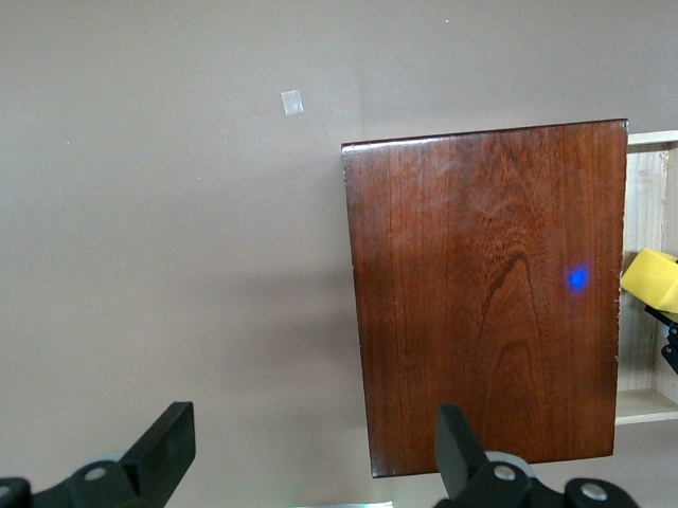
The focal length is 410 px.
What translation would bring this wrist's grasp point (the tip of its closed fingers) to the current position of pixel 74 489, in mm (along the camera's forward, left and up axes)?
(-63, 56, 5)

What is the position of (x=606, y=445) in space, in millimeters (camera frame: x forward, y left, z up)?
(426, -277, -196)

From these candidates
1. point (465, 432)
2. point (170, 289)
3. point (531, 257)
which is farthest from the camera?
point (170, 289)

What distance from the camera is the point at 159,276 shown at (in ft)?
1.955

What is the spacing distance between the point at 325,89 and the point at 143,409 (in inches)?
21.70

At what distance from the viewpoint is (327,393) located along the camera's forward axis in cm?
63.3

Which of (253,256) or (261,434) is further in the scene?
(261,434)

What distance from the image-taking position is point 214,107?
0.551 meters

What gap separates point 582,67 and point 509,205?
32.0cm

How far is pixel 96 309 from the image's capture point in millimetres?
605

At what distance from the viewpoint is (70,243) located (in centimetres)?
58.6

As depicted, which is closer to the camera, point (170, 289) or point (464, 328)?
point (464, 328)

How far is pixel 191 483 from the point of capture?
26.07 inches

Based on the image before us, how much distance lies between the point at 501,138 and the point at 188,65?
16.40 inches

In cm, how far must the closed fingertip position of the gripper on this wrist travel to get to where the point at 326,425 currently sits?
52.1

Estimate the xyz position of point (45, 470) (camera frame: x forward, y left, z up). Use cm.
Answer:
(65.3, 47.6, -34.0)

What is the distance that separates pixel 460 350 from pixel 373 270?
0.119m

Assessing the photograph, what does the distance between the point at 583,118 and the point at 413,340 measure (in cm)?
41.1

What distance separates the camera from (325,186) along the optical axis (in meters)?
0.573

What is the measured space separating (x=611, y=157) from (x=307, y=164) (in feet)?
1.164

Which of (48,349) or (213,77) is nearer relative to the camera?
(213,77)

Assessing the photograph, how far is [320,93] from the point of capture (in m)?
0.549

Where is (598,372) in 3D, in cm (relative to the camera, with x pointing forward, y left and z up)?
(40.8, -25.6, -11.4)

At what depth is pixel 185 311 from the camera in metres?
0.607

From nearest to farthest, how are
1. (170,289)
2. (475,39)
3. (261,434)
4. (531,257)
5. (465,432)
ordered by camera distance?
(465,432), (531,257), (475,39), (170,289), (261,434)

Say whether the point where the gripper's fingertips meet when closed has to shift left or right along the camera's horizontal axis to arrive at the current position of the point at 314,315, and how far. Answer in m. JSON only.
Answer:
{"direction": "left", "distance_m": 0.031}

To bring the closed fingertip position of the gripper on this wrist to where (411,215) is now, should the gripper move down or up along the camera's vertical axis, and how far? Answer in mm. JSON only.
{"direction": "up", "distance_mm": 101}
